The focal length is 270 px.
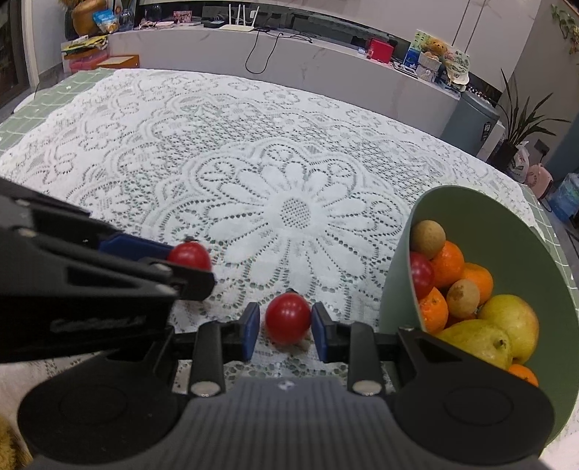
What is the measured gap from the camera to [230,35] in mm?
1300

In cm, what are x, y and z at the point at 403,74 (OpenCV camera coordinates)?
(65.5, -92.8, 128.9)

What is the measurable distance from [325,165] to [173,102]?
0.826ft

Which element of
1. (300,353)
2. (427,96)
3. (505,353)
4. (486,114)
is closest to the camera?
(505,353)

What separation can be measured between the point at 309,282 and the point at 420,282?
0.08 meters

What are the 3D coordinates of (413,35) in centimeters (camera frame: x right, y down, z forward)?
(78.9, -127.2, 127.7)

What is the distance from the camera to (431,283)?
0.523ft

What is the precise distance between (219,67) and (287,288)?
1.73 metres

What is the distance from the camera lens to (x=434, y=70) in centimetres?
131.7

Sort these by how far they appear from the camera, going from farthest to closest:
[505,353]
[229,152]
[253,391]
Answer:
[229,152], [505,353], [253,391]

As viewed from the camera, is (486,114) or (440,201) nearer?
(440,201)

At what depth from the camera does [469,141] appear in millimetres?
1235

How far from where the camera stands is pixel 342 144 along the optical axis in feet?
1.14

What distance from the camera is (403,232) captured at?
0.474ft

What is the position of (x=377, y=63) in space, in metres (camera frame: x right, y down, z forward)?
(0.496, -0.974, 1.289)

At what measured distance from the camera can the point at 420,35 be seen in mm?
1240

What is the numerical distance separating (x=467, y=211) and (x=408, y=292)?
13.4cm

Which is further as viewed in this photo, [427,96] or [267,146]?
[427,96]

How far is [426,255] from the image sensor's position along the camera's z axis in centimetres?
17.3

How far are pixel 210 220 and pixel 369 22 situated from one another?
1.79 meters

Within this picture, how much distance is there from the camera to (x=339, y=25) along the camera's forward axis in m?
1.40

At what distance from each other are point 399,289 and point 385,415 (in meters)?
0.09
